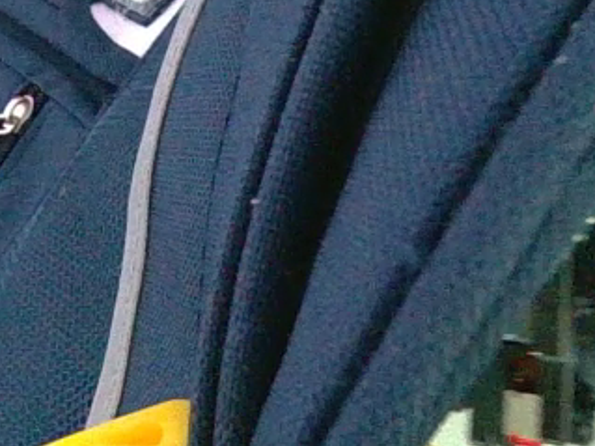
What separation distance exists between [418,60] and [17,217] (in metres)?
0.20

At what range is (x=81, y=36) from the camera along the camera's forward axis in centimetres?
24.2

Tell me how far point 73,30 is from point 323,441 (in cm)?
21.7

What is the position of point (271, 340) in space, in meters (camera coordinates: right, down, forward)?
(-0.003, 0.011, 0.069)

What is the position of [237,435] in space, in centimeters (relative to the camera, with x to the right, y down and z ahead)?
(-0.6, 1.9, 6.8)

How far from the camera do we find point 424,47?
0.207 ft

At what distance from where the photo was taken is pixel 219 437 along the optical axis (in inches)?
2.71

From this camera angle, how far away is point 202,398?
0.239 feet

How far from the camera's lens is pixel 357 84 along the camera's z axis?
6.8cm

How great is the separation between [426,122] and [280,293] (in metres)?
0.02

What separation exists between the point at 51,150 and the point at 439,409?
20.9cm

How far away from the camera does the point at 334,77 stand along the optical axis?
0.07 meters

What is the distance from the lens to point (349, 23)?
6.7cm

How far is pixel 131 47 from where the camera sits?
0.24 meters

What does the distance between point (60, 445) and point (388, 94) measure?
0.160 ft

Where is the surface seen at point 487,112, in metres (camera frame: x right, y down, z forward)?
(0.014, -0.008, 0.054)

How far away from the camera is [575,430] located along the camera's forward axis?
6.51 inches
